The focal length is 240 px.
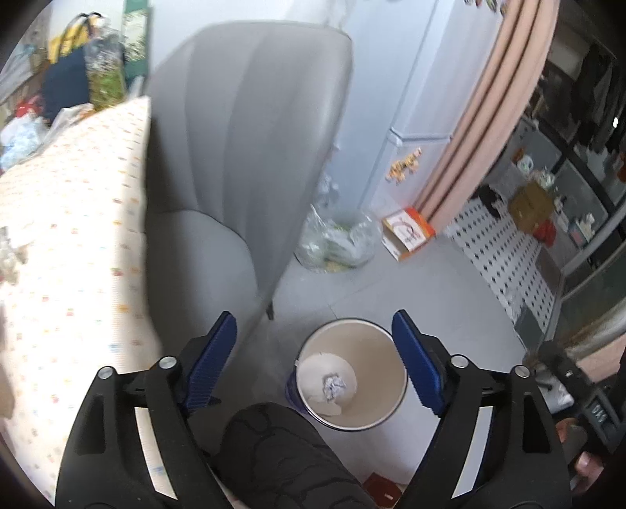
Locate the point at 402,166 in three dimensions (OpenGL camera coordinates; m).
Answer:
(0.354, 0.335, -0.865)

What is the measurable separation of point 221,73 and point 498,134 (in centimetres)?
104.4

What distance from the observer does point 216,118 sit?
40.1cm

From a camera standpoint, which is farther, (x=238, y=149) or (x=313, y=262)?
(x=313, y=262)

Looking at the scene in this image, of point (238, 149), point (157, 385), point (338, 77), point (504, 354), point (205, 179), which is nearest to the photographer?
point (157, 385)

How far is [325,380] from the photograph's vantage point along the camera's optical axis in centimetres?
60.1

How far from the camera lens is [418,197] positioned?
1.229 metres

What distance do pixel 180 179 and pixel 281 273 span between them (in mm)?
339

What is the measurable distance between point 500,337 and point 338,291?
1007mm

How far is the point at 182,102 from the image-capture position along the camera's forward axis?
0.384 m

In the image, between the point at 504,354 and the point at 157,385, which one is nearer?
the point at 157,385

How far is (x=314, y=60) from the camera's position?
0.260 meters

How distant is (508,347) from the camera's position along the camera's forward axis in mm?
957

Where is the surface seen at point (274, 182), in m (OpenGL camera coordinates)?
(-0.058, 0.104, -0.354)

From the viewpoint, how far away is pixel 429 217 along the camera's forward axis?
1.229 metres

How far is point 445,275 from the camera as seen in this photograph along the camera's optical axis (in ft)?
3.826

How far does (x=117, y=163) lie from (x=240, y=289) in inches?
13.09

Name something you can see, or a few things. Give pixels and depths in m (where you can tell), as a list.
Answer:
- round waste bin (381,352): 0.529 m
- dotted cloth (74,243)
- grey chair (250,137): 0.382 m
